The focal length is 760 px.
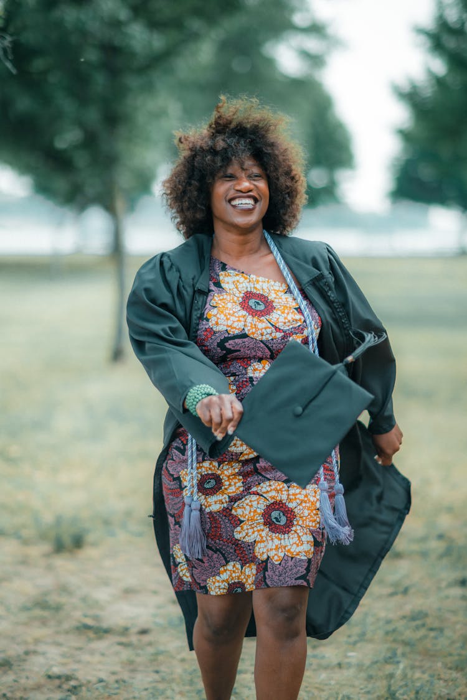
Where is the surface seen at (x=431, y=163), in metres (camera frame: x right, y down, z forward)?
(4.86, -4.58, 18.69)

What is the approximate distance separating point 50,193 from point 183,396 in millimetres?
34098

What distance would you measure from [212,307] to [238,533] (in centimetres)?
80

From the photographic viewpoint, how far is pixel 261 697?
2.54 meters

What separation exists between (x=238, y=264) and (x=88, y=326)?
50.1 ft

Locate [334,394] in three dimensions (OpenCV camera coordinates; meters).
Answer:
(0.32, 0.14, 2.44)

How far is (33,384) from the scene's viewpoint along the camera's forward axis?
35.2 ft

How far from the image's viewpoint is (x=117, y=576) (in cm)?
465

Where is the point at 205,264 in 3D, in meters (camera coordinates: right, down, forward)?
(-0.10, -0.32, 2.84)

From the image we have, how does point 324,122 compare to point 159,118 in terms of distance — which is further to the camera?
point 324,122

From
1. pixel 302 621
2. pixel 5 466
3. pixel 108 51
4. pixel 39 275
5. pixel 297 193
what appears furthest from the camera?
pixel 39 275

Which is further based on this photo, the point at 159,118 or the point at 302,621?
the point at 159,118

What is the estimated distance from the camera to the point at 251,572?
2.60 meters

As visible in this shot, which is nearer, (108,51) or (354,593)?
(354,593)

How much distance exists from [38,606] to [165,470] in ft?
6.05

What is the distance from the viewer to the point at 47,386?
1054 cm

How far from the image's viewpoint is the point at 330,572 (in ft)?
9.90

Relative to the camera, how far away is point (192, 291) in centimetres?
274

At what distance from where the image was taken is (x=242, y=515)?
2621 millimetres

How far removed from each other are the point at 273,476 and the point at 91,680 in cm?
151

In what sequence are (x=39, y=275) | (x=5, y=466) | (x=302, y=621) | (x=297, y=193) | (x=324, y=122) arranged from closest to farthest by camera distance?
(x=302, y=621) < (x=297, y=193) < (x=5, y=466) < (x=39, y=275) < (x=324, y=122)

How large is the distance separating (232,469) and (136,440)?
16.8 ft

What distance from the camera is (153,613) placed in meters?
4.15
